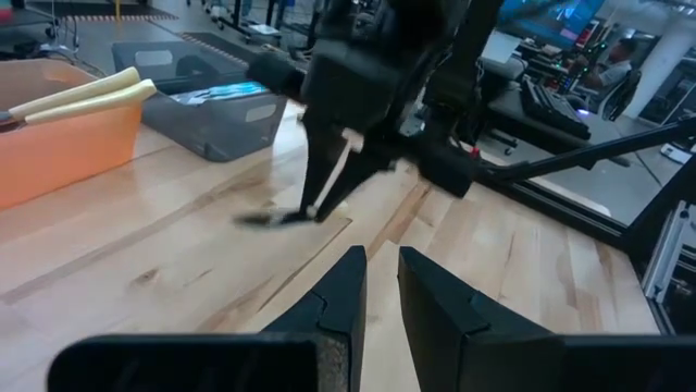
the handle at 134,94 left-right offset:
22.3 cm left
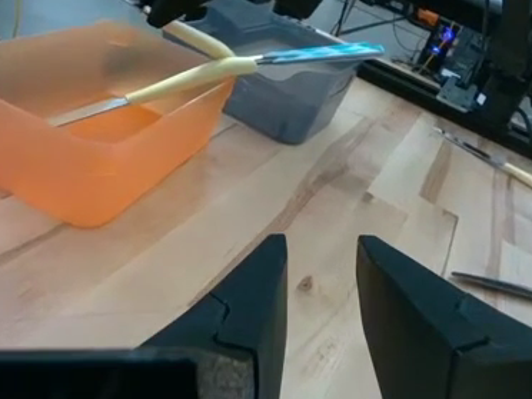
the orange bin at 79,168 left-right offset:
12.1 cm left
